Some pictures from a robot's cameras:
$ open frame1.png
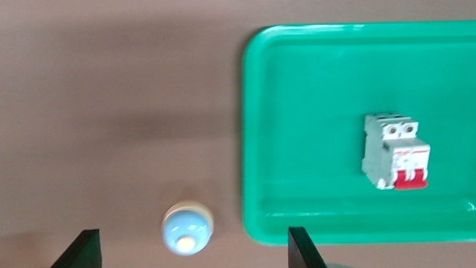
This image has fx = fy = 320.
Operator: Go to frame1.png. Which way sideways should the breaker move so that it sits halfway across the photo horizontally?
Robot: left
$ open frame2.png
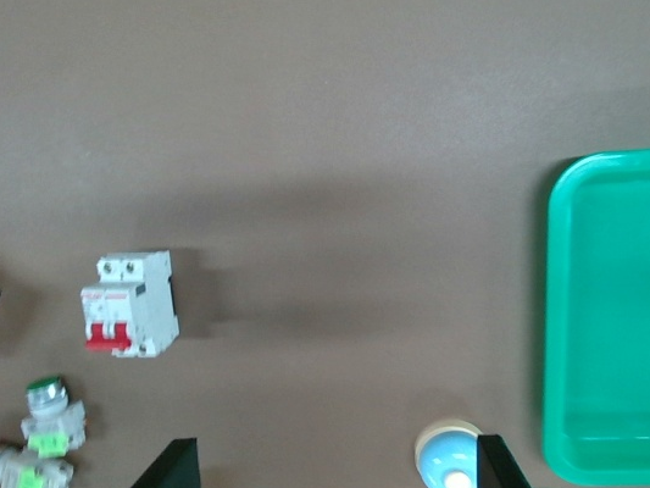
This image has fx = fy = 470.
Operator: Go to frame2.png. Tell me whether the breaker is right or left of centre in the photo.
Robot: left
